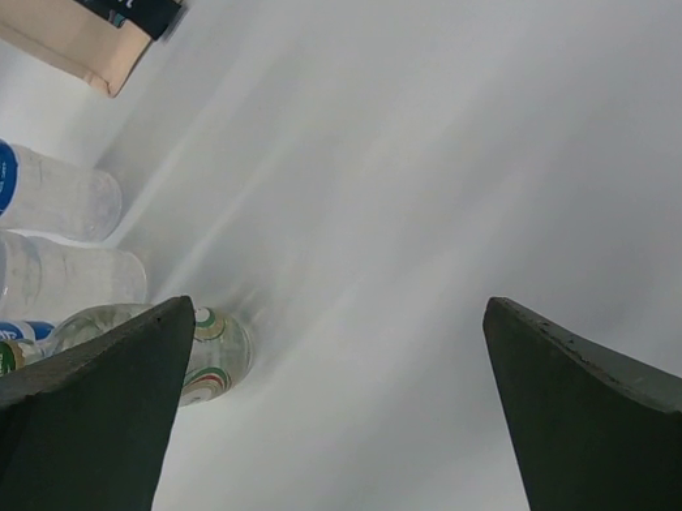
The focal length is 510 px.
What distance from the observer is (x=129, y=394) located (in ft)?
0.349

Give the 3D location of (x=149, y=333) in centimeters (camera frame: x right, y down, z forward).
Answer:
(-4.4, 1.8, 11.7)

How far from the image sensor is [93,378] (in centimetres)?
9.1

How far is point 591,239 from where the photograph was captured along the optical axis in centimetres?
28.5

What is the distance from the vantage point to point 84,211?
413 millimetres

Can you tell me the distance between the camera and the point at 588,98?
294 millimetres

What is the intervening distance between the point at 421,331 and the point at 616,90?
0.181 meters

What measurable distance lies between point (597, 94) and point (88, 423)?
1.006ft

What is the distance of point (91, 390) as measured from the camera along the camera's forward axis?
0.296 ft

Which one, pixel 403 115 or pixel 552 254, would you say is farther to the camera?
pixel 403 115

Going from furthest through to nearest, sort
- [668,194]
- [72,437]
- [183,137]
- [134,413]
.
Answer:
[183,137] > [668,194] > [134,413] > [72,437]

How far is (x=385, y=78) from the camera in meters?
0.351

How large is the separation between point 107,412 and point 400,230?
255 mm

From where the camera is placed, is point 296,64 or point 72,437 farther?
point 296,64

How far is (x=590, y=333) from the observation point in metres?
0.280

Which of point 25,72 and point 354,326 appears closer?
point 354,326

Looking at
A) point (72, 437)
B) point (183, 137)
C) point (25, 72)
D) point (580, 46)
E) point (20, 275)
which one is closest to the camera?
point (72, 437)

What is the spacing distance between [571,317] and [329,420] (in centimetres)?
16.4

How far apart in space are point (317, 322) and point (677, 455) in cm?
29.2

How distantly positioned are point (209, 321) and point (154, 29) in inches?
10.49

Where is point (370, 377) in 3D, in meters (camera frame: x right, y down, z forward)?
(0.019, 0.078, 0.329)

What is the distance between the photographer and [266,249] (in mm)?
374

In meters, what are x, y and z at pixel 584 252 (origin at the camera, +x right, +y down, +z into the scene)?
(0.137, -0.002, 0.286)
